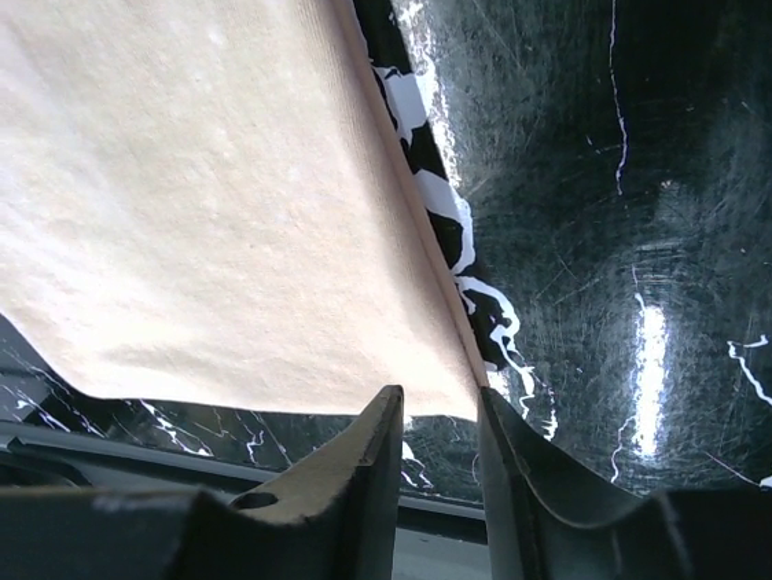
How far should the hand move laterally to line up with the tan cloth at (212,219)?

7.7 centimetres left

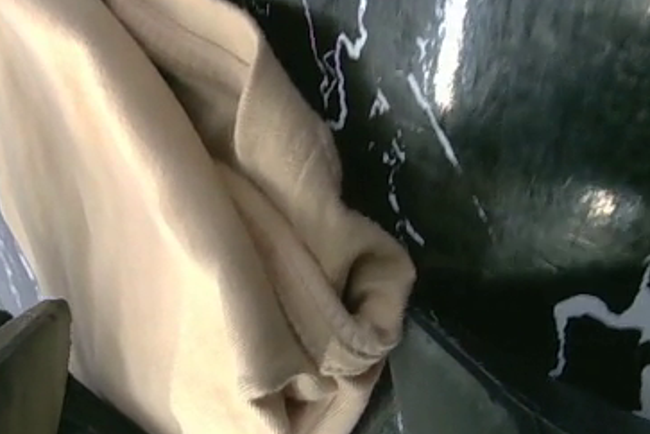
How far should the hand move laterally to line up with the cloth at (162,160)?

1.5 centimetres left

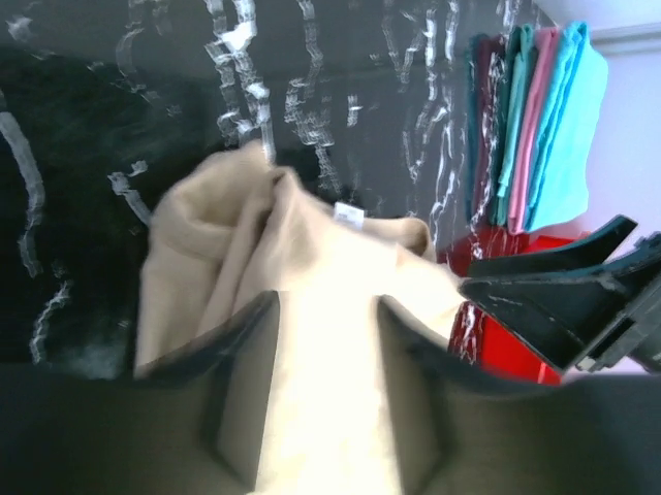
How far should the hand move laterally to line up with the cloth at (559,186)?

27.0 centimetres right

